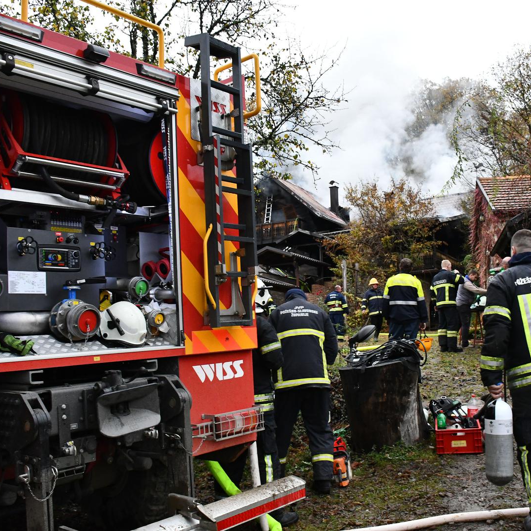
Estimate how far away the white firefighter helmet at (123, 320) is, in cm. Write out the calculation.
Edges: (99, 325), (146, 325)
Physical size ≈ 27.6 cm
Size in pixels = 146 - 99 = 47 px
Focal length ≈ 590 px
Distance = focal length * physical size / size in pixels = 590 * 27.6 / 47 = 346.5 cm
